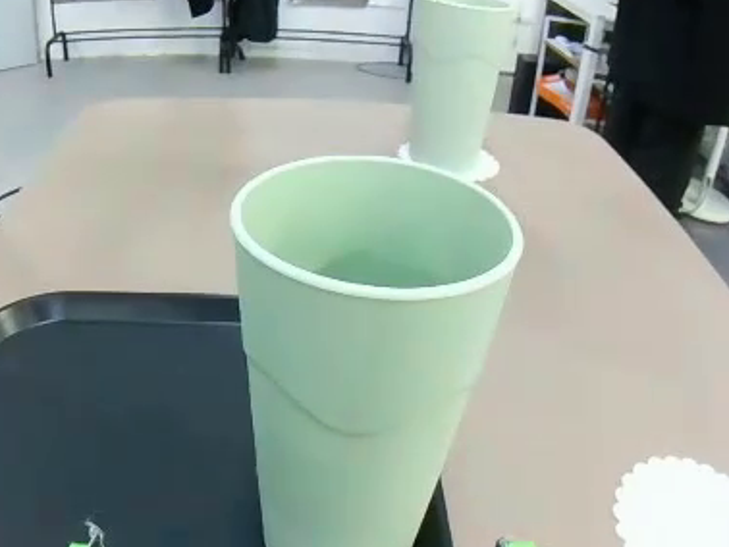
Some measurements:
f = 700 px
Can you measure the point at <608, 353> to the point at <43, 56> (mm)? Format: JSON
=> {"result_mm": 3996}
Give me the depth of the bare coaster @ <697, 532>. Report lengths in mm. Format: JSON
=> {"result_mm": 313}
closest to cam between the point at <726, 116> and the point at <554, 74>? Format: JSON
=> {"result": "point at <726, 116>"}
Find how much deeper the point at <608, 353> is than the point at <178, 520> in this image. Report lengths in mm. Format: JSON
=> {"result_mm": 146}
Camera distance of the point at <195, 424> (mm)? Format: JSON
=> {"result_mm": 339}
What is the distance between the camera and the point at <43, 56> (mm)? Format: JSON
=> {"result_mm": 3634}
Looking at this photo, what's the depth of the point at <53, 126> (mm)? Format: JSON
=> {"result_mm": 2916}
